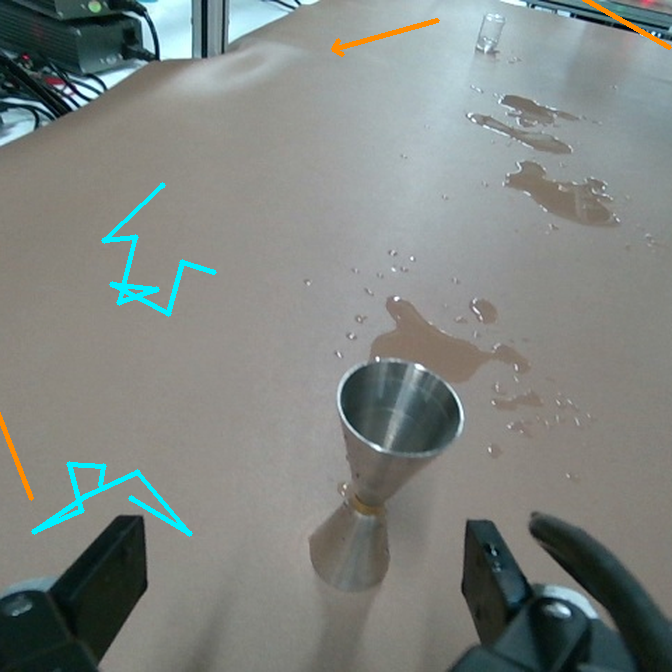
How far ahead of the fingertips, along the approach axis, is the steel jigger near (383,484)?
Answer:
roughly 0.047 meters
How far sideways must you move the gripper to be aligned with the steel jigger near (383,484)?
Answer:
0.028 meters to the right
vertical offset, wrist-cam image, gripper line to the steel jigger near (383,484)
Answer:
0.003 meters up
